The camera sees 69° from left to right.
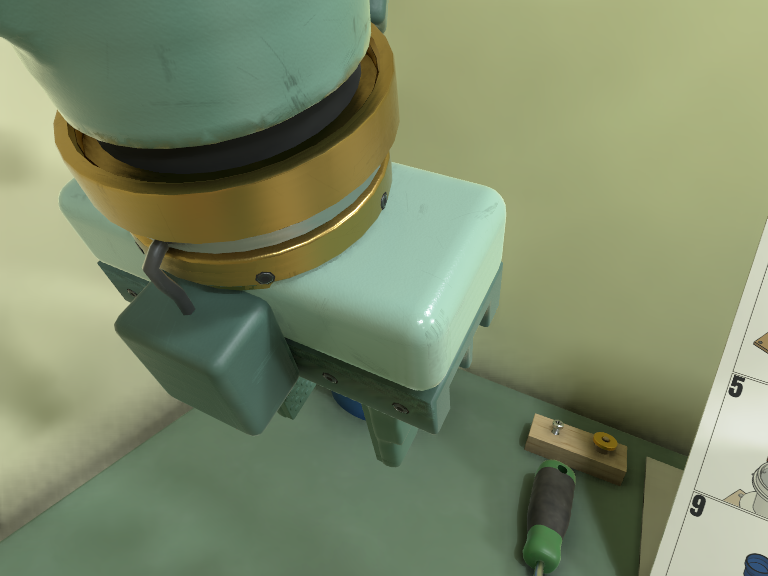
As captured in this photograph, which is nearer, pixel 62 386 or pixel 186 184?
pixel 186 184

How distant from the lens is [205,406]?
141 mm

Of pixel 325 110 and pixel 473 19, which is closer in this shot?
pixel 325 110

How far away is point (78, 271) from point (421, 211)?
1.159 ft

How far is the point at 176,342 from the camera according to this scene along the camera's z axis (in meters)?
0.122

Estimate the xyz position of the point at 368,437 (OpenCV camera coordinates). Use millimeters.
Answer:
(-15, 140, 525)

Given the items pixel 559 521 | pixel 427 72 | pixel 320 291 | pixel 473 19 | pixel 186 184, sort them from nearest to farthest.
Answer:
pixel 186 184 → pixel 320 291 → pixel 559 521 → pixel 473 19 → pixel 427 72

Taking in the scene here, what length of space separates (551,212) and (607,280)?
0.089m

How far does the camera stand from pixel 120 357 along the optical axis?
46.2 centimetres

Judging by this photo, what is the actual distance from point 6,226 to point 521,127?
44.3 cm

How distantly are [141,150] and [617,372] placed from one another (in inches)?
23.18

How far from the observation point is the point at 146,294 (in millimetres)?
131

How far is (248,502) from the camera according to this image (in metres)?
0.437

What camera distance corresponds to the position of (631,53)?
19.53 inches

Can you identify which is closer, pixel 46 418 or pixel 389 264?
pixel 389 264

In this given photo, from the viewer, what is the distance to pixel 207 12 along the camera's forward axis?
0.075 metres

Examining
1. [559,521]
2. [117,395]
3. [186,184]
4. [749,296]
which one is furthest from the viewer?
[117,395]

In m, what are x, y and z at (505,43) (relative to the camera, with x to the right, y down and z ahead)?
(0.117, -0.235, 0.539)

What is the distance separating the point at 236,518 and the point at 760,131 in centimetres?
52.9

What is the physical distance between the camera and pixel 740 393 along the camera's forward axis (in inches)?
15.60

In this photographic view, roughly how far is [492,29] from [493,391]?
37.4cm

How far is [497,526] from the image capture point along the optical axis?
45.2 cm

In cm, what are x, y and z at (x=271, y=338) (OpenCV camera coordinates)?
(-2.7, 1.2, 13.2)
